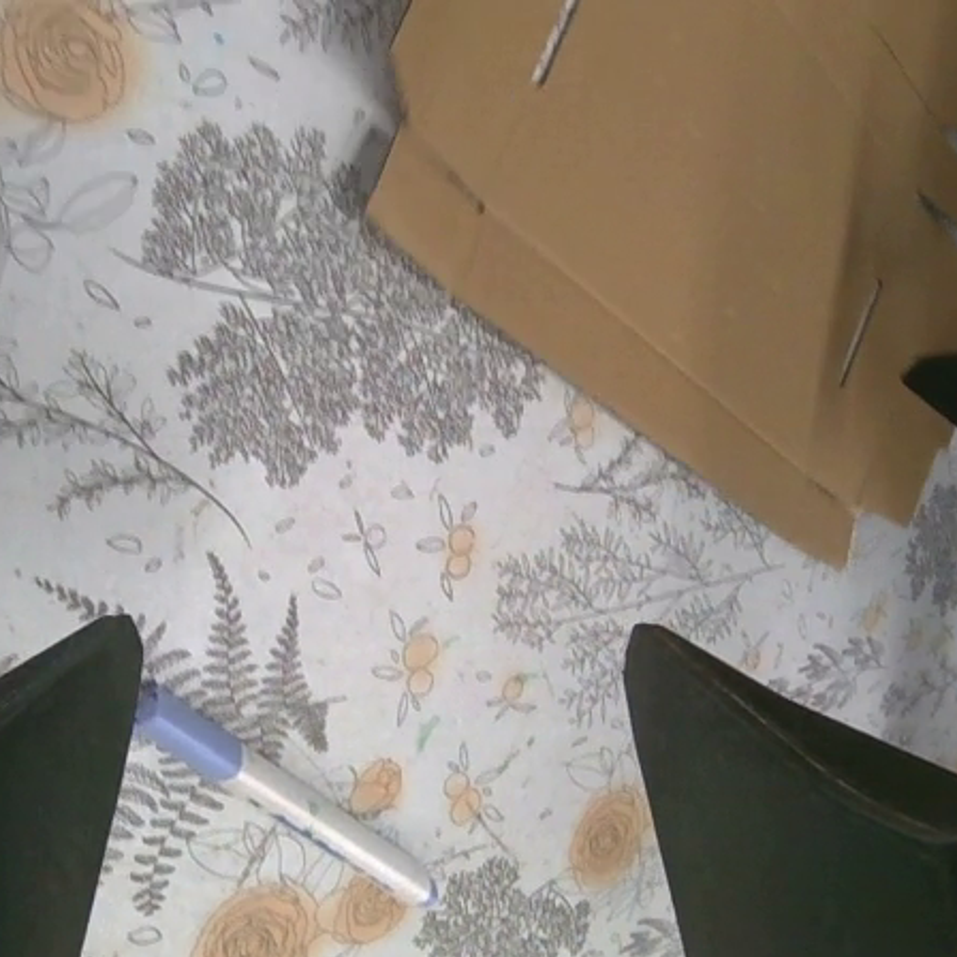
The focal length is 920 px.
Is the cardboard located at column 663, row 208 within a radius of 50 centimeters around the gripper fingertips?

yes

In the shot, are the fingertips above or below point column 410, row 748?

In the shot, the fingertips are above point column 410, row 748.

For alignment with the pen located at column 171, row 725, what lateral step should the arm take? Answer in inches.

That's 2.2 inches to the left.

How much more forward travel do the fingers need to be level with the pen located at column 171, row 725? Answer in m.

0.027 meters forward.

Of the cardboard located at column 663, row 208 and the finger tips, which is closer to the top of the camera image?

The cardboard located at column 663, row 208 is nearer the top of the camera image than the finger tips.

